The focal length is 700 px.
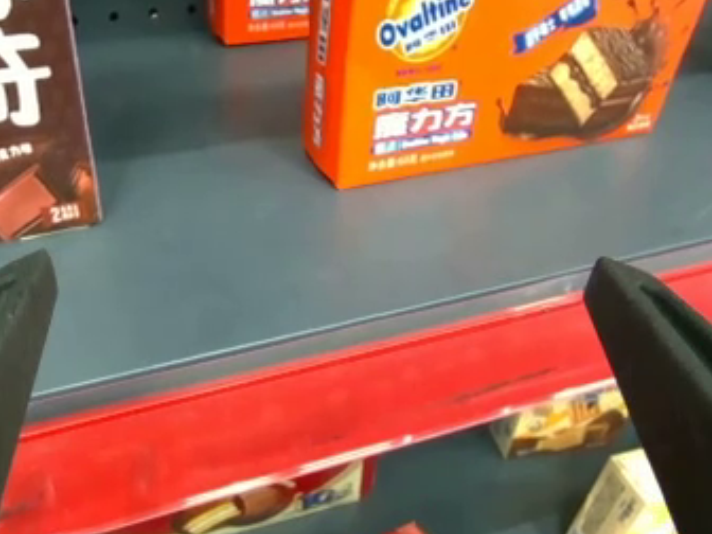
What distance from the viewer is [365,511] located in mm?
669

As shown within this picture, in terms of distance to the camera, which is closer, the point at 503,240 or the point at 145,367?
the point at 145,367

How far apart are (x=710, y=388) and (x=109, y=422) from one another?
171mm

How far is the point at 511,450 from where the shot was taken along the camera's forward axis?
0.745 meters

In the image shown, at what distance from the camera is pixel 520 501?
702 mm

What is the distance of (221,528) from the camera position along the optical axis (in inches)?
24.71

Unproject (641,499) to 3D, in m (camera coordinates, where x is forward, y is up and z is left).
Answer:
(0.577, -0.189, -0.228)

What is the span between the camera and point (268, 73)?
1.371 ft

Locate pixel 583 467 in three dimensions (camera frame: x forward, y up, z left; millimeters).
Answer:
(745, -211, -236)

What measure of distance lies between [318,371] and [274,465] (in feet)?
0.119

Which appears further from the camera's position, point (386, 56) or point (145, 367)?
point (386, 56)

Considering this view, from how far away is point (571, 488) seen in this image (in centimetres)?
72.4

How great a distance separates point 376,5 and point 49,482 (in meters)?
0.208

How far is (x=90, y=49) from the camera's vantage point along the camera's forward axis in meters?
0.436

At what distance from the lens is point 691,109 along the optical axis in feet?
1.388

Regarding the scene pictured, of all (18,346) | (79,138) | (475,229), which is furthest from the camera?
(475,229)

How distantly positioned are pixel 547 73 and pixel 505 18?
41 mm

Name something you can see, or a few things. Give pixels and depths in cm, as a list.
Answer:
- orange box (513, 45): 31.1 cm
